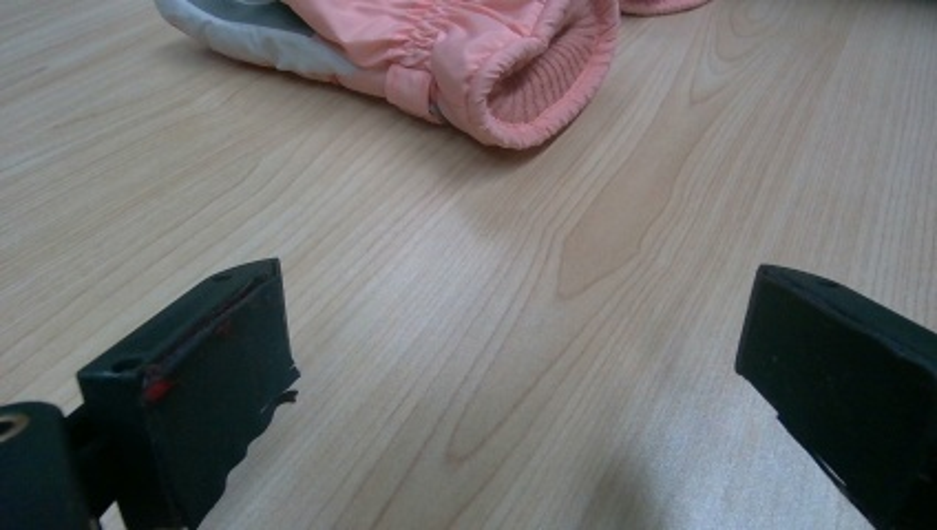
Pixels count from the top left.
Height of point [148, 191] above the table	0 centimetres
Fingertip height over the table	3 centimetres
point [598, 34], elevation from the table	3 centimetres
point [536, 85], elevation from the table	2 centimetres
